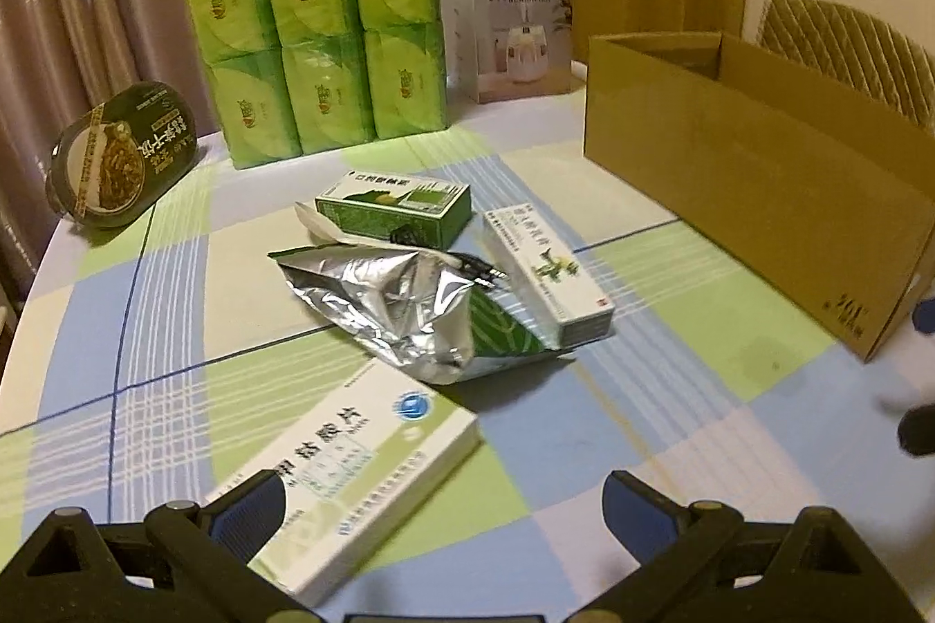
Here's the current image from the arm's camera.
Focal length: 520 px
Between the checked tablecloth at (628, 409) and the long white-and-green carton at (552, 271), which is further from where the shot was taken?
the long white-and-green carton
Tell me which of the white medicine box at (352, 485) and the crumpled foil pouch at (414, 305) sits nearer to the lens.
the white medicine box
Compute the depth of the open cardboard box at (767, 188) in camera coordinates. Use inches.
12.0 in
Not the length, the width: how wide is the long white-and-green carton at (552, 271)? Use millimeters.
45 mm
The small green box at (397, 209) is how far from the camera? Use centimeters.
37.7 cm
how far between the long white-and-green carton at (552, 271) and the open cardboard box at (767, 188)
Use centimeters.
17.5 cm
